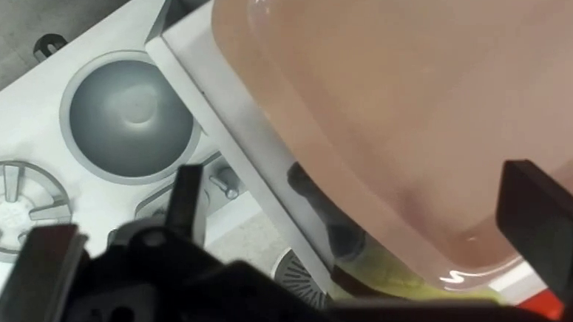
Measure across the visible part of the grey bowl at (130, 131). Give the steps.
Real span ≈ 15.8 cm
Opposite edges: (83, 67), (163, 177)
Apparent span = sqrt((163 - 83)^2 + (177 - 67)^2) = 136 px
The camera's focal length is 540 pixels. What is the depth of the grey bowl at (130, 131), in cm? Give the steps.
Depth = focal length * real span / apparent span = 540 * 15.8 / 136 = 62.7 cm
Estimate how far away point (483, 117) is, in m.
0.192
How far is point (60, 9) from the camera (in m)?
1.005
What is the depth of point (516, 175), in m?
0.153
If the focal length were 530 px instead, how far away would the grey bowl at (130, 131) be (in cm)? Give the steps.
Depth = focal length * real span / apparent span = 530 * 15.8 / 136 = 61.6 cm
